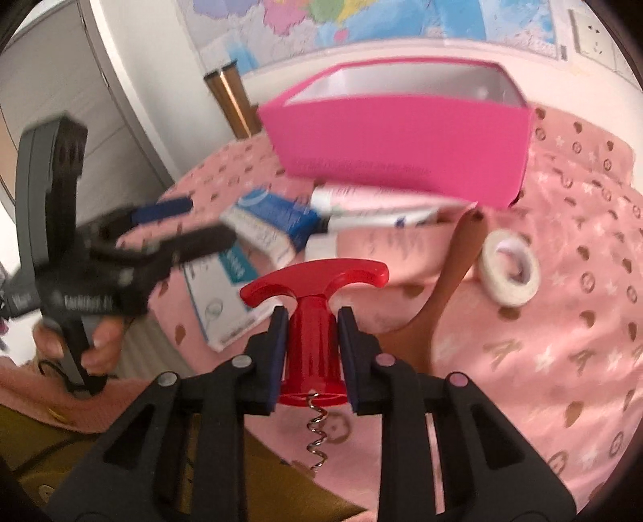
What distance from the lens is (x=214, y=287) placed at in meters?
0.203

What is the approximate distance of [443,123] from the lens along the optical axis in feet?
0.522

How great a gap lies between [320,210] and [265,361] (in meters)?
0.167

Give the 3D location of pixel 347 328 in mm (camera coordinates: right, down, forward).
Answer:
(14, 31, 96)

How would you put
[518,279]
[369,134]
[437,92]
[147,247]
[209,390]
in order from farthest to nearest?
[437,92], [369,134], [518,279], [147,247], [209,390]

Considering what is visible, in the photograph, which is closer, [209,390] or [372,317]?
[209,390]

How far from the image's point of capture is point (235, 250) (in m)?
0.226

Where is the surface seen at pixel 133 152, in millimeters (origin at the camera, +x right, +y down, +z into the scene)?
(-992, -554, 1032)

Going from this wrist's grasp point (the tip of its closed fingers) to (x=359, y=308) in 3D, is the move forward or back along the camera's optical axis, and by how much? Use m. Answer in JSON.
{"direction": "forward", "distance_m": 0.038}

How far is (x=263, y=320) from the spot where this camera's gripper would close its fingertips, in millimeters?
69

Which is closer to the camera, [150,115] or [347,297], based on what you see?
[347,297]

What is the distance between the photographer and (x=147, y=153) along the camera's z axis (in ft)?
3.610

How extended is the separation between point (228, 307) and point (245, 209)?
0.381 feet

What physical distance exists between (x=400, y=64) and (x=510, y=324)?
1.321 ft

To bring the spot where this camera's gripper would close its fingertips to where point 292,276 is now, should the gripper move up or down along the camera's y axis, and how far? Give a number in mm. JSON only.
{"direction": "up", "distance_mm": 24}

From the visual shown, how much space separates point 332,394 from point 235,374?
0.130ft

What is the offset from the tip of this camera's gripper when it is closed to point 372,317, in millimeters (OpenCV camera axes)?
(40, 7, 30)

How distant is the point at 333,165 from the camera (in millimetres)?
269

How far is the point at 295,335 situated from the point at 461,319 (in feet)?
0.361

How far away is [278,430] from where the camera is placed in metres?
0.125

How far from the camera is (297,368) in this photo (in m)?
0.088

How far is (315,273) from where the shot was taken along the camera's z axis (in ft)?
0.421

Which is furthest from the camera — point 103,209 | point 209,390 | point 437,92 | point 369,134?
point 103,209

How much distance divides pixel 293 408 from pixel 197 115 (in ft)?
3.489

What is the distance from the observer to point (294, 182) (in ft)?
1.029

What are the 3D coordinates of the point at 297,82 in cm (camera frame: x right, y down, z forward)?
(-3.3, -39.9, 48.1)

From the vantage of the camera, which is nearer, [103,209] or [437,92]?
[437,92]
